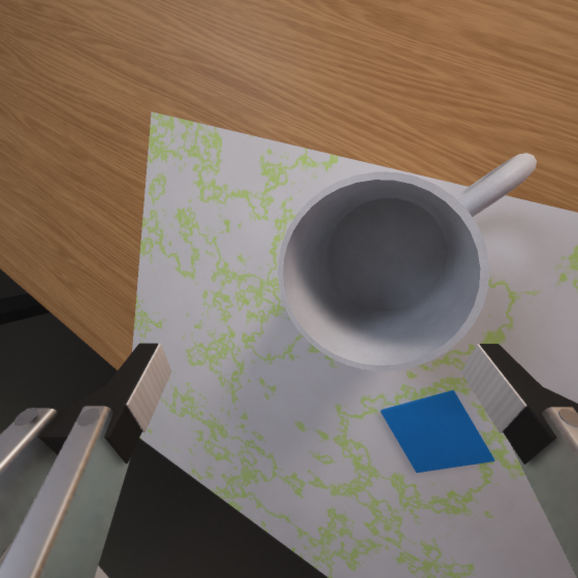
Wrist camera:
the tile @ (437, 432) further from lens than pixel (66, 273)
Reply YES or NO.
NO.
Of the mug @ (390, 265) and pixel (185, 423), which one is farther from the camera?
Pixel (185, 423).
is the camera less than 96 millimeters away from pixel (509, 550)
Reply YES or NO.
NO.
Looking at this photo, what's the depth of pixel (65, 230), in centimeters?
35.2 centimeters.
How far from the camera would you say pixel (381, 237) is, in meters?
0.198 meters.
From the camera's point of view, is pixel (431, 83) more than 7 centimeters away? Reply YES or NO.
YES.
